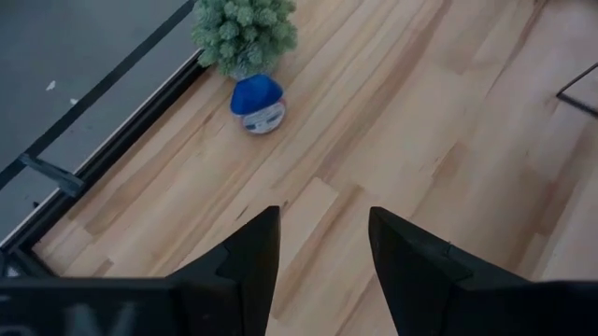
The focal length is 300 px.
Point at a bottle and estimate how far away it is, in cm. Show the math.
Pixel: (258, 106)
Edge pixels: (234, 114), (282, 95)
Size in pixels = √((282 - 234)² + (114 - 95)²) = 52 px
True size ≈ 6.7 cm
Depth = focal length · true size / size in pixels = 300 · 6.7 / 52 = 38.7 cm
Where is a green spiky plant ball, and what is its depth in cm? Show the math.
Pixel: (244, 29)
Edge pixels: (193, 38), (296, 38)
Size in pixels = 296 - 193 = 103 px
True size ≈ 13.9 cm
Depth = focal length · true size / size in pixels = 300 · 13.9 / 103 = 40.5 cm
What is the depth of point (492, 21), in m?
0.50
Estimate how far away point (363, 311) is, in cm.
36.7
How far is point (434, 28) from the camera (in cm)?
50.4
